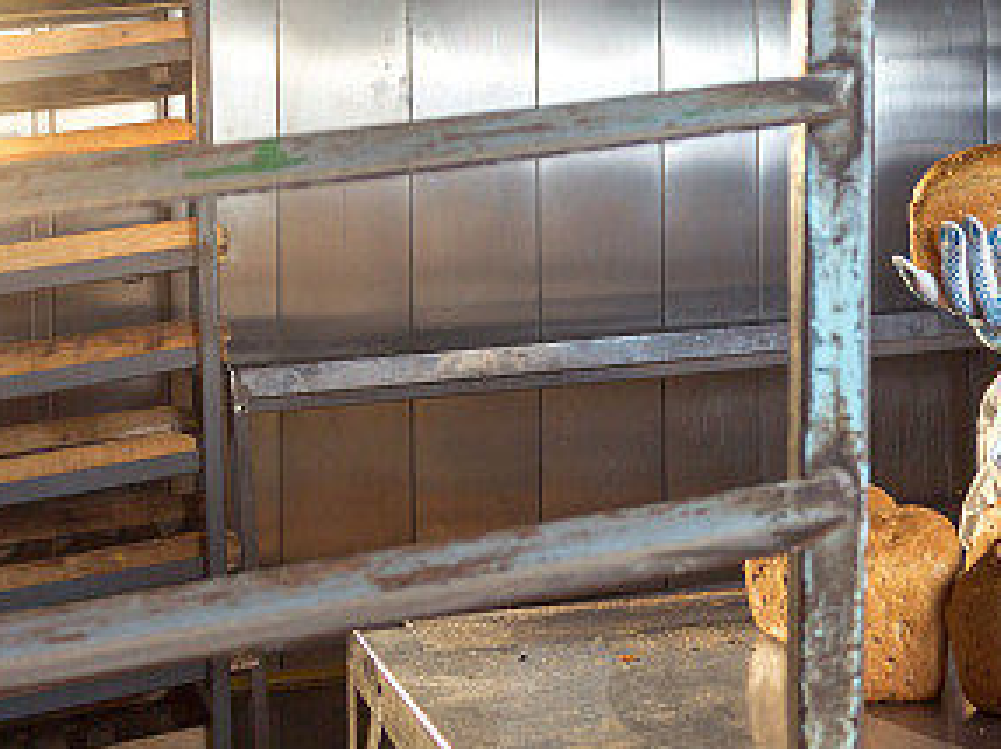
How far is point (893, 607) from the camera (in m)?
1.844
